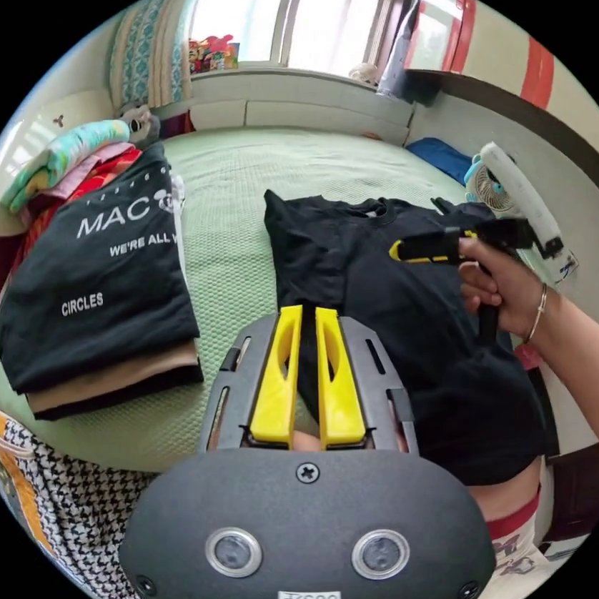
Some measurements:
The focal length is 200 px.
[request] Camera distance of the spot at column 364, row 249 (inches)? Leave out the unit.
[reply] 12.5
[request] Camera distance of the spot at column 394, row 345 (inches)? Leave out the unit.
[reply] 8.9
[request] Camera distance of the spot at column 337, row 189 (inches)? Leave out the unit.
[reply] 17.6
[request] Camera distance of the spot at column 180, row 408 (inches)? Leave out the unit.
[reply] 6.9
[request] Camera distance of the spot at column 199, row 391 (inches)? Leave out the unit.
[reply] 7.4
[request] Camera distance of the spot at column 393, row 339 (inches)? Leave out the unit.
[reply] 9.0
